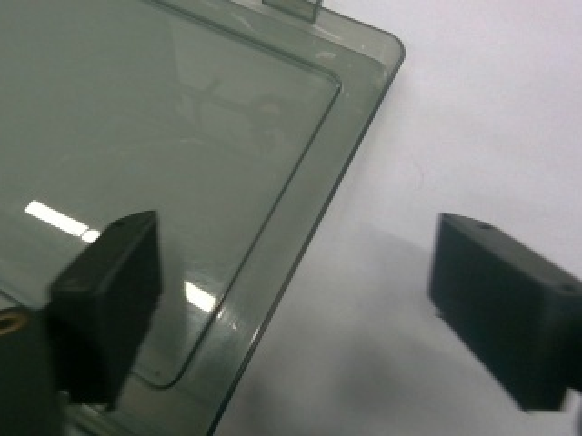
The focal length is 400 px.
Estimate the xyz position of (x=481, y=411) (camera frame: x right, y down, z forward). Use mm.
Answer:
(54, 55, 116)

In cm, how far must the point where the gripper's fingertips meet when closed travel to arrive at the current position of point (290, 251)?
1.2

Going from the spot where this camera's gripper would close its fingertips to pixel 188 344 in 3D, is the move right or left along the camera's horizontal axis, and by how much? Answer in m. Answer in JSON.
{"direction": "left", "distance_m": 0.031}

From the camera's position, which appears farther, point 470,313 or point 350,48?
point 350,48

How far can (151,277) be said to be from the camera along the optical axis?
0.282ft

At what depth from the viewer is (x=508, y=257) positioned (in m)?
0.075

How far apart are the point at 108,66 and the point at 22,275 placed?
78 mm

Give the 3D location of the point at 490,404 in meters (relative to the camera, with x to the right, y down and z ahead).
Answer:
(0.056, 0.053, 0.117)

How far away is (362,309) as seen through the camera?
0.398ft

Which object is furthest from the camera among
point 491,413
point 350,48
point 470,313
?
point 350,48

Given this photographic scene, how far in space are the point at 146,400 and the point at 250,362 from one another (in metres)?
0.032

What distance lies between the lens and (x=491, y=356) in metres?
0.078

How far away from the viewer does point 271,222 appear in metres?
0.126

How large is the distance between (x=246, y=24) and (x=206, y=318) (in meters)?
0.102

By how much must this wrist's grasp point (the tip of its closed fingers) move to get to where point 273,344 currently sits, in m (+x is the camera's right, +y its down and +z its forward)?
(-0.005, 0.032, 0.007)

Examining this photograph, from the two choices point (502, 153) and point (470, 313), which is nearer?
point (470, 313)

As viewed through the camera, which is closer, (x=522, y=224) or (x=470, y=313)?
(x=470, y=313)

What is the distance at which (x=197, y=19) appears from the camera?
5.48 inches

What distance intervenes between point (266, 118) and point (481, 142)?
0.069 meters

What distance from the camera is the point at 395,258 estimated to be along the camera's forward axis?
124 mm

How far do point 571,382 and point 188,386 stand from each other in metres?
0.093

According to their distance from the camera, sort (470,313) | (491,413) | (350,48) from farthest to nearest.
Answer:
(350,48)
(491,413)
(470,313)

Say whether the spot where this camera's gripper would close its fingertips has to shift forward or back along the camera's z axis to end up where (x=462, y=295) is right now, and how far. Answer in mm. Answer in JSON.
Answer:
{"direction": "back", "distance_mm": 26}

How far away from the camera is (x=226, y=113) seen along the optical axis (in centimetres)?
13.3

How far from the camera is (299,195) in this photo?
0.128 m

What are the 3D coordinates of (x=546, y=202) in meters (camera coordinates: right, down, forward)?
(0.078, -0.005, 0.127)

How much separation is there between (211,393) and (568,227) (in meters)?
0.118
